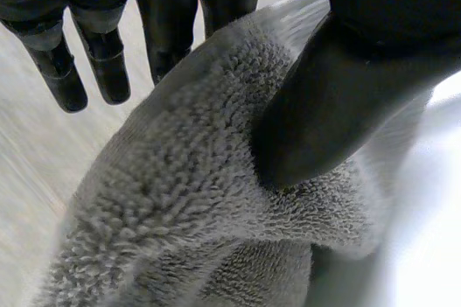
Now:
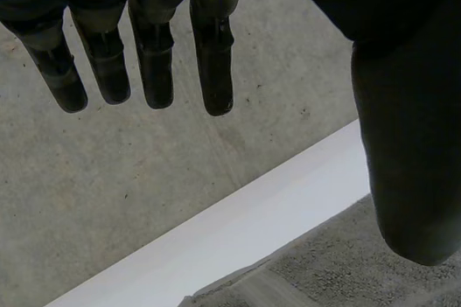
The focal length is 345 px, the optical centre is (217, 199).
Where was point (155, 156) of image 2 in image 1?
out of view
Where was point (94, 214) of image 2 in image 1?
out of view
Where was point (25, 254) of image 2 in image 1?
out of view
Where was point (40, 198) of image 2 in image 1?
out of view
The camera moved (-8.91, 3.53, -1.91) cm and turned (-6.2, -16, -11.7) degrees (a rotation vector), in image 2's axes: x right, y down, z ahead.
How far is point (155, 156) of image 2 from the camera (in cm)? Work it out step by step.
Match in image 1: out of view, so can't triangulate
Depth ≈ 65.5 cm
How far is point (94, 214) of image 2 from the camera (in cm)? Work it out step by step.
Match in image 1: out of view, so can't triangulate
Depth ≈ 62.8 cm
